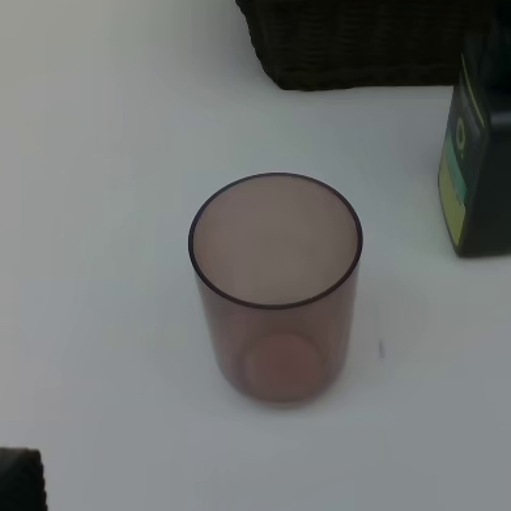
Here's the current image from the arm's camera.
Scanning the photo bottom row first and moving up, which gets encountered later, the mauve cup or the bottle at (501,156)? the bottle
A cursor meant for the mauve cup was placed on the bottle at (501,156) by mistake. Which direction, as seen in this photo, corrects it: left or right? left
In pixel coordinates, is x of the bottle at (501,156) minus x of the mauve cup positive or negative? positive
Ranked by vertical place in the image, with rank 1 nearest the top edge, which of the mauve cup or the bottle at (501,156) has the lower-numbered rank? the bottle
